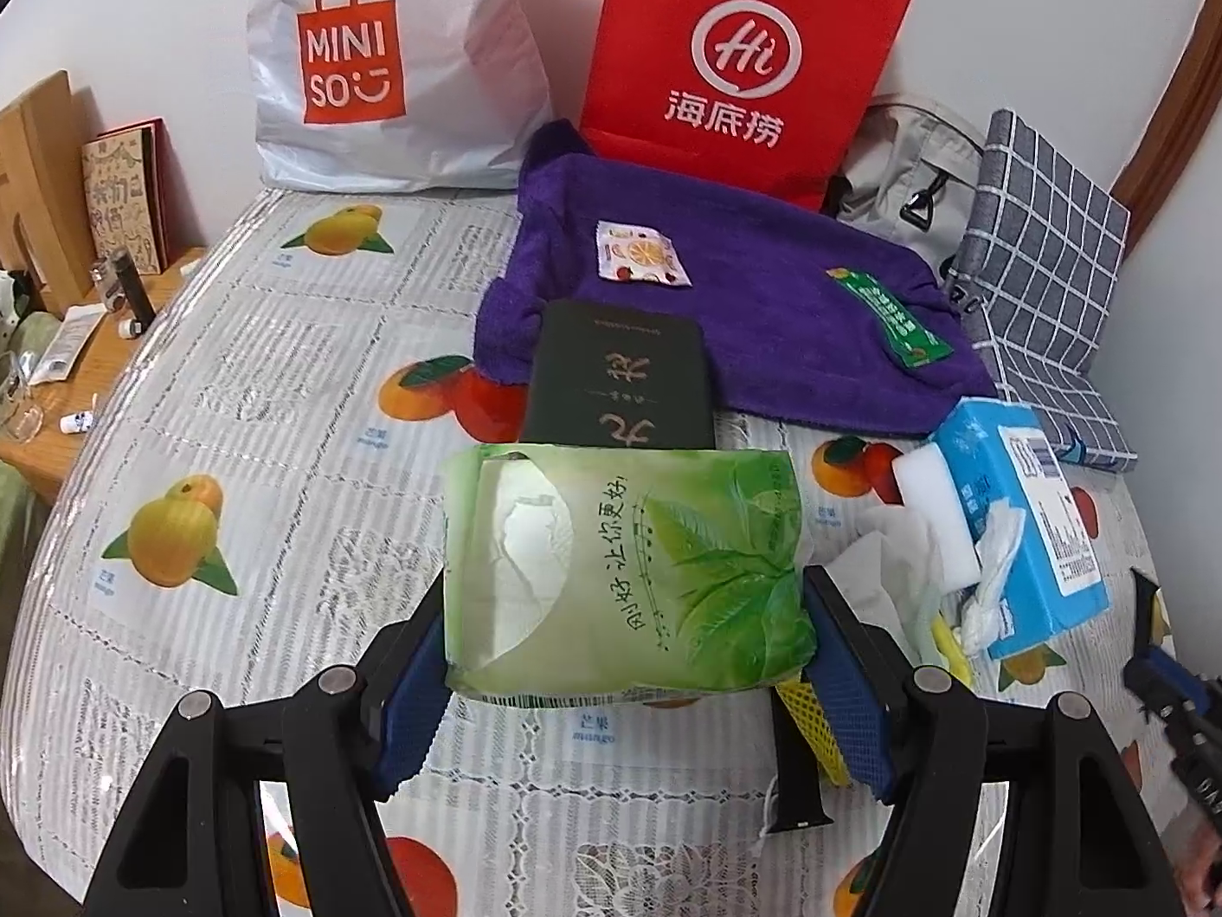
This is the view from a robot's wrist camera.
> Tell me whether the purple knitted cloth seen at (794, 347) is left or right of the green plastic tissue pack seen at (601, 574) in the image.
right
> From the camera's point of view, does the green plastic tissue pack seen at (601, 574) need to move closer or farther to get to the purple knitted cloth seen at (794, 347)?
farther
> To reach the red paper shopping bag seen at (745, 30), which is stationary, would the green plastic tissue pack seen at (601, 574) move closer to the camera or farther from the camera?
farther
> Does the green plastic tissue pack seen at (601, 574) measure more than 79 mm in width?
no
